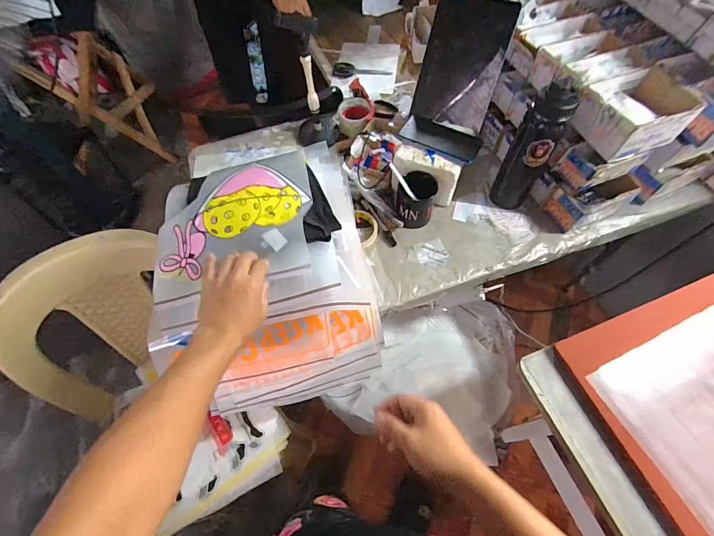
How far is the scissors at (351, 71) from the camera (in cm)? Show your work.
Opposite edges: (331, 72), (391, 72)
Actual size parallel to the image plane ~ 19.6 cm
Size in pixels = 391 - 331 = 60 px
Focal length ~ 350 px
Depth = focal length * actual size / size in pixels = 350 * 19.6 / 60 = 114.3 cm
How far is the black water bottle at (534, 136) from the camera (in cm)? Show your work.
Opposite edges: (568, 77), (500, 208)
Actual size parallel to the image plane ~ 30.3 cm
Size in pixels = sqrt((568 - 500)**2 + (208 - 77)**2) = 148 px
Depth = focal length * actual size / size in pixels = 350 * 30.3 / 148 = 71.7 cm
